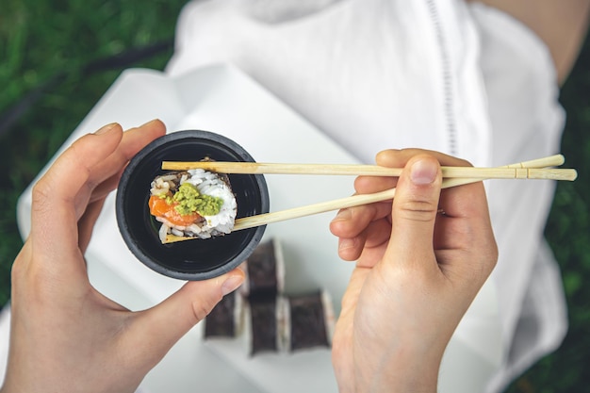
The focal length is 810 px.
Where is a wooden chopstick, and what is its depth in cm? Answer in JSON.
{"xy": [374, 170], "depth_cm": 40.6}
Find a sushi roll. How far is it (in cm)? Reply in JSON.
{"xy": [192, 204], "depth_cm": 39.3}
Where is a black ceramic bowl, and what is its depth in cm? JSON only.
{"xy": [193, 249], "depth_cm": 42.5}
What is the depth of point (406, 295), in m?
0.402
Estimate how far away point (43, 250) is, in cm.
39.3
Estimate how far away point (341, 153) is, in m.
0.520
